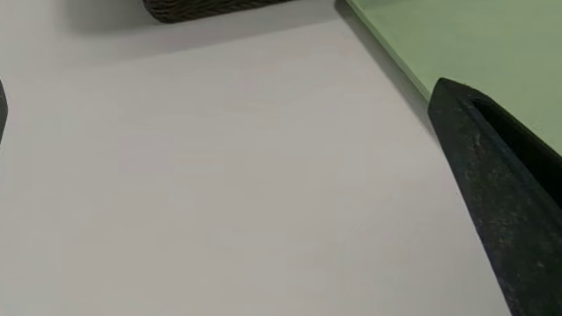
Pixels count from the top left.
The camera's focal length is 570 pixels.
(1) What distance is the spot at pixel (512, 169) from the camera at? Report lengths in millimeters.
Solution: ~100 mm
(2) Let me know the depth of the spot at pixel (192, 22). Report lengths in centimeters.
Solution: ~49 cm
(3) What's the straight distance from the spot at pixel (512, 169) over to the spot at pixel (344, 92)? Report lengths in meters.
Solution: ~0.31 m
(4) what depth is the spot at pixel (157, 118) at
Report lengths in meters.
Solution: ~0.39 m
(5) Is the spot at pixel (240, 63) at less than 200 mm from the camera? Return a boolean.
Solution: false
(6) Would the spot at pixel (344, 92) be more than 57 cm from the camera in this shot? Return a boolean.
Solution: false
